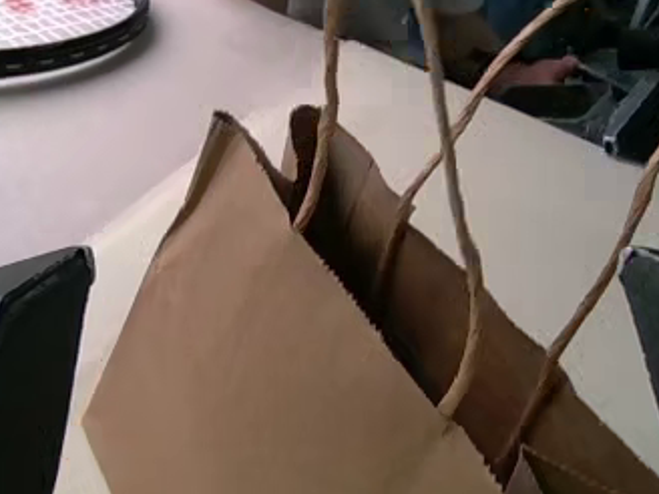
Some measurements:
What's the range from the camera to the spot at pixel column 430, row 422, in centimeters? 13.5 cm.
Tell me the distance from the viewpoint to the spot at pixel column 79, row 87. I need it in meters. 0.521 m.
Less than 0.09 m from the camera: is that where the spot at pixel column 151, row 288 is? No.
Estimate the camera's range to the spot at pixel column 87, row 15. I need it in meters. 0.584 m.
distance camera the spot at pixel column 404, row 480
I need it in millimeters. 137 mm.
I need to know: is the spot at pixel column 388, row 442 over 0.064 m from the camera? Yes.
